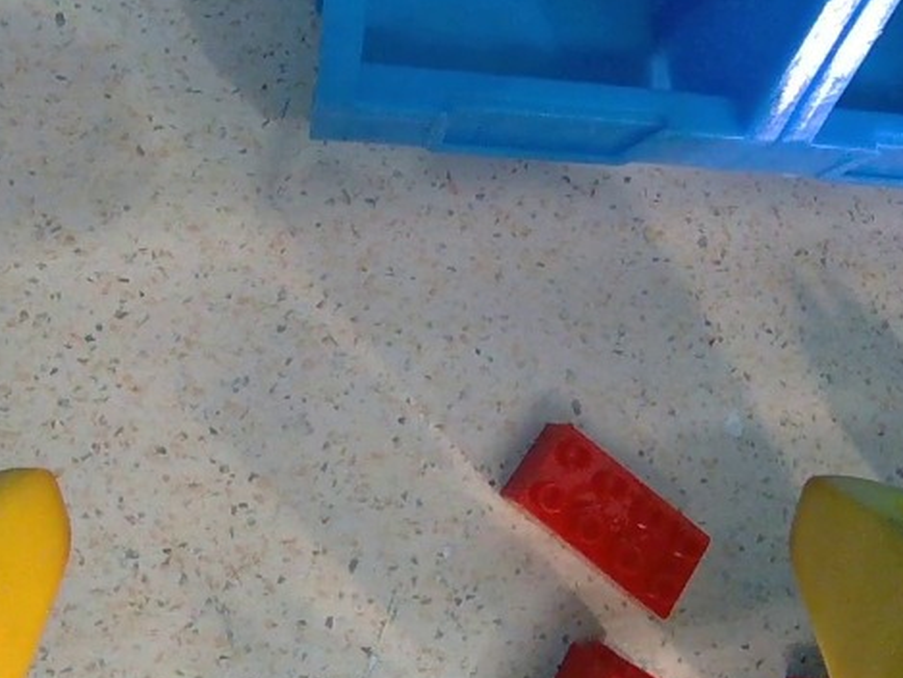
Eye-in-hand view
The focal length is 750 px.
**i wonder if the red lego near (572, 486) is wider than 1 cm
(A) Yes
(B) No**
A

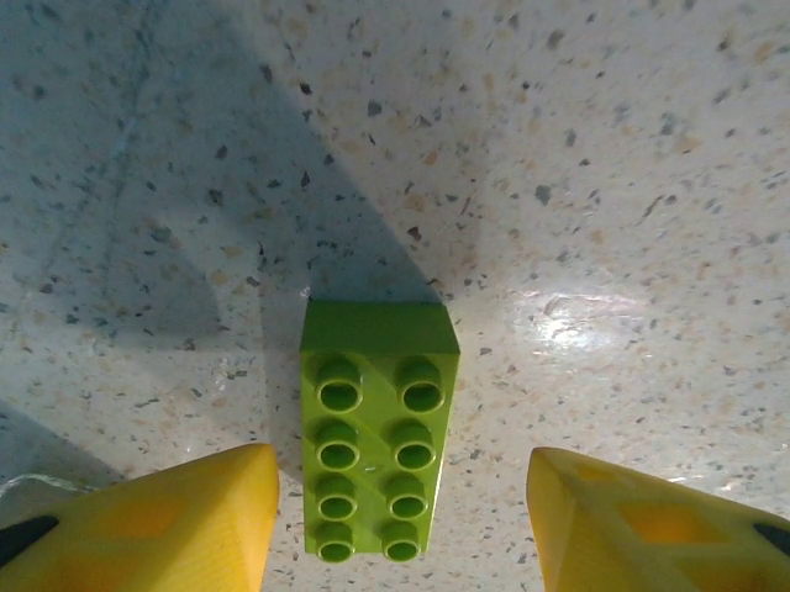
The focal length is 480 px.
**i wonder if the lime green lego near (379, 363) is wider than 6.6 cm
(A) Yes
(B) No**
B

